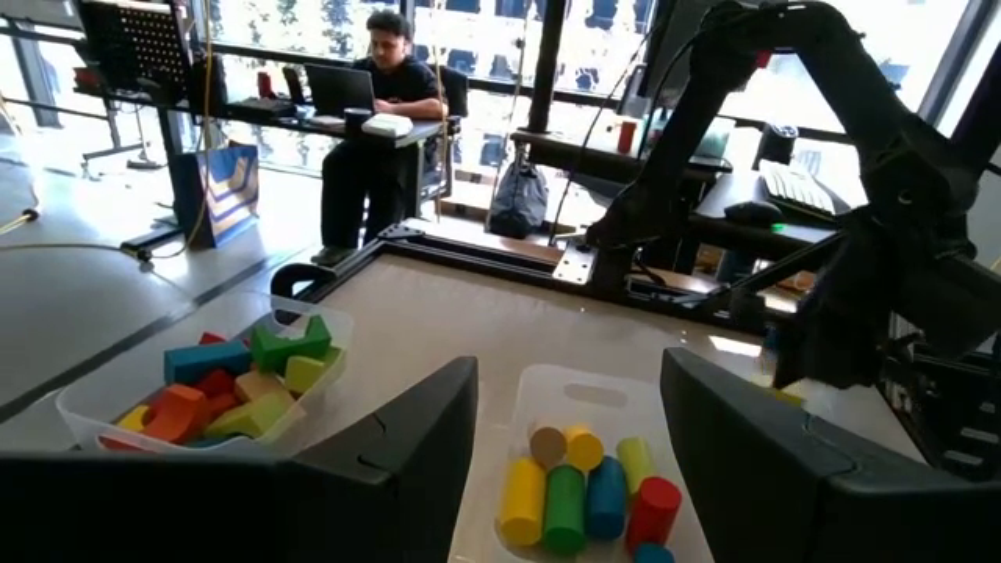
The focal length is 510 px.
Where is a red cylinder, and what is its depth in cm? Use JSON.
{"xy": [659, 498], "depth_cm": 35.1}
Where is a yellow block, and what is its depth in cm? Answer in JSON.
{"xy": [523, 502], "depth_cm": 37.3}
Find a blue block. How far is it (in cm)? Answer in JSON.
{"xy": [190, 362], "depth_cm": 40.9}
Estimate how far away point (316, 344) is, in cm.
44.7
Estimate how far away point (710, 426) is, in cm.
8.3
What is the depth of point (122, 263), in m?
2.506
